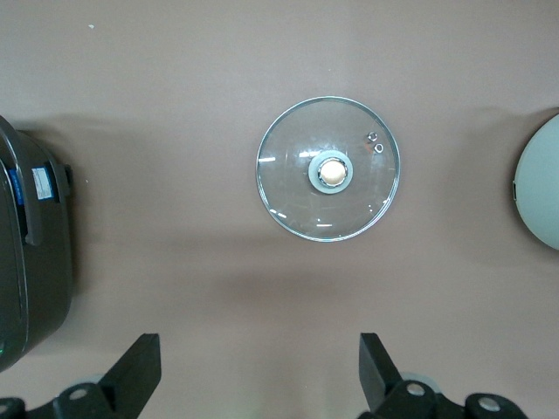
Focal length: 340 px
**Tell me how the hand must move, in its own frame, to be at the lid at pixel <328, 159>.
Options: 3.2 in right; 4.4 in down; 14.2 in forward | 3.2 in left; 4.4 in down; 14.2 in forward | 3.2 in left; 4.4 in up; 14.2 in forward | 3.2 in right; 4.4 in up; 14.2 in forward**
3.2 in right; 4.4 in up; 14.2 in forward

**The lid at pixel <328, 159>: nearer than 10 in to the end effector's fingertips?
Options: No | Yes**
No

